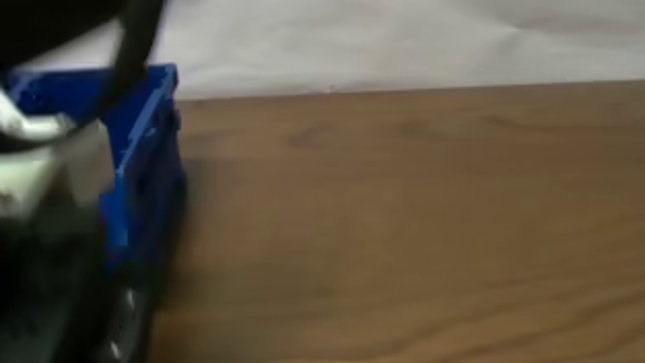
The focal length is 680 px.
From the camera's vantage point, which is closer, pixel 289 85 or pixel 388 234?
pixel 388 234

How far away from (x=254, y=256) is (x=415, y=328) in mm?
114

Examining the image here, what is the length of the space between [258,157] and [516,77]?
26.5 centimetres

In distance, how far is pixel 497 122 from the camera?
565mm

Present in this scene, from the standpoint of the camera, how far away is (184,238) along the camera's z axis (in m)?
0.439

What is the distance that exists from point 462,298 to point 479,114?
24.5cm

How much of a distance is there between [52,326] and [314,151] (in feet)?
1.155

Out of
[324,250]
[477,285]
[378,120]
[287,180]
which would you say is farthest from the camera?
[378,120]

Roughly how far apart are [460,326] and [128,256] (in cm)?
17.8

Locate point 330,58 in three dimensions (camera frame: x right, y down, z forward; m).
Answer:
(0.008, -0.111, 0.610)

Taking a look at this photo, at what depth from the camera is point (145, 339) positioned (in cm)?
22.9

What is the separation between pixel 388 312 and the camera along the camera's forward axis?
36.8 centimetres

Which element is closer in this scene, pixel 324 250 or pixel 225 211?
pixel 324 250

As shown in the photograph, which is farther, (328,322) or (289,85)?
(289,85)

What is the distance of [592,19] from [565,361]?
38.1 centimetres

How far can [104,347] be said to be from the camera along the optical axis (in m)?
0.213

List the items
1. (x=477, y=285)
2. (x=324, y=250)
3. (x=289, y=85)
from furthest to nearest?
(x=289, y=85)
(x=324, y=250)
(x=477, y=285)

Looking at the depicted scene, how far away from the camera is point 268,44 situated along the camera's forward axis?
0.601 metres

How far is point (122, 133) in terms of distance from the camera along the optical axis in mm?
494

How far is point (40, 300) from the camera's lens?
20.4cm

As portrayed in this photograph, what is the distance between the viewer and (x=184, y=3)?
1.898 ft

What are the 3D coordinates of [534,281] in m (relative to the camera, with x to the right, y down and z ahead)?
(0.123, 0.058, 0.383)

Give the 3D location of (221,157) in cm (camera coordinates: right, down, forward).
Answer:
(-7.8, -1.8, 53.1)
